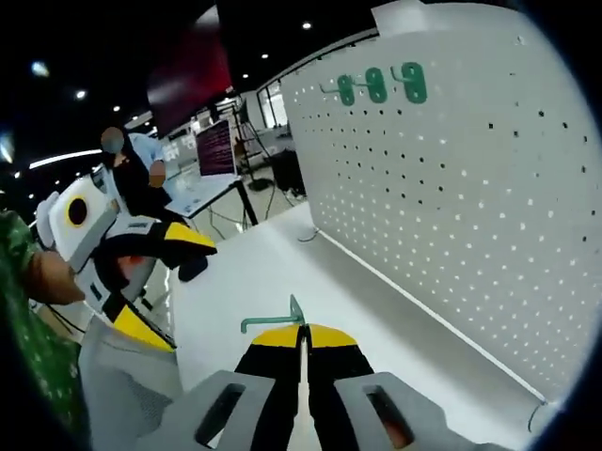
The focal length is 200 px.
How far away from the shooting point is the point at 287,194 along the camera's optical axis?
2.783m

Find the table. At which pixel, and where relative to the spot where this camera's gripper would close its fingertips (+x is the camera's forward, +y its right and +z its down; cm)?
(254, 283), offset (28.4, -11.9, 5.4)

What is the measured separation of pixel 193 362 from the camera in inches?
10.38

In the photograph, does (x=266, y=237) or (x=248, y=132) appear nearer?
(x=266, y=237)

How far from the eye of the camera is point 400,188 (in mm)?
225

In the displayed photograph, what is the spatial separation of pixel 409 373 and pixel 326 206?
348 mm

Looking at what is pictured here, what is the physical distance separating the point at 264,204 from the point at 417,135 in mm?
2662

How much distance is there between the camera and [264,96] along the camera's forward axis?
15.244 ft

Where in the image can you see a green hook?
(276, 321)

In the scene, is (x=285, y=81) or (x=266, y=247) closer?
(x=285, y=81)

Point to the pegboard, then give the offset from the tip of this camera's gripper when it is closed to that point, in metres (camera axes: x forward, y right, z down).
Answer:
(451, 207), offset (0.041, 0.146, -0.083)

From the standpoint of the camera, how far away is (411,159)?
0.620 ft

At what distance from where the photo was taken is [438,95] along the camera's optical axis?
0.385 ft

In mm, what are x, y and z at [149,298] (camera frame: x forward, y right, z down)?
(1344, -1426, 605)

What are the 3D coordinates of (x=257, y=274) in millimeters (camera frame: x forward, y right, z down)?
(433, -105, 95)

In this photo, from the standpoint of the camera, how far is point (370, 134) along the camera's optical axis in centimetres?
22.2

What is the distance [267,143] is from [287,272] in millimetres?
4817

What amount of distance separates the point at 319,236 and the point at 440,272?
0.320 m

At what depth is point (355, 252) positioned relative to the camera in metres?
0.399

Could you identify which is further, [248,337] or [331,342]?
[248,337]

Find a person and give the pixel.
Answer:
(135, 178)
